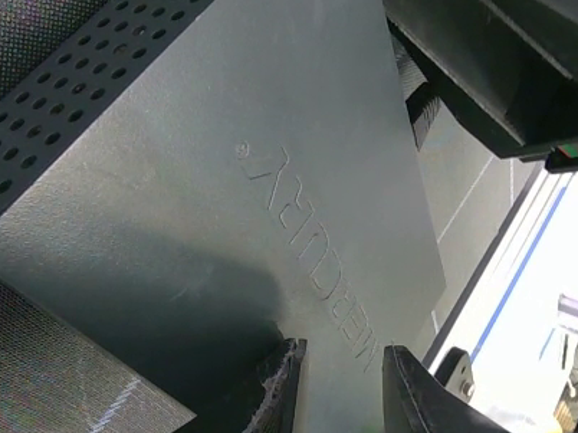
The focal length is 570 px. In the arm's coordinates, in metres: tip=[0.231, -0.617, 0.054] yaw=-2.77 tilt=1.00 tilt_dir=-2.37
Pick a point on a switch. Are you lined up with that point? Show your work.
Switch: at (222, 177)
Spot straight below the gripper: (307, 333)
Offset right in the image ≈ -0.024 m
Offset up in the image ≈ 0.053 m
Image right, in the arm's axes = (cos(yaw), sin(yaw)) = (cos(-2.77), sin(-2.77)) = (-0.932, -0.363)
Image up, in the arm's axes = (-sin(yaw), cos(yaw)) = (0.363, -0.932)
Move = offset right × image right + offset up × image up = -0.024 × (-0.932, -0.363) + 0.053 × (0.363, -0.932) = (0.042, -0.041) m
New position = tip + move = (0.231, -0.617) + (0.042, -0.041) = (0.273, -0.658) m
Distance to move = √(0.042² + (-0.041)²) = 0.059 m
Lined up (within 0.02 m)? 0.059 ≥ 0.02, so no
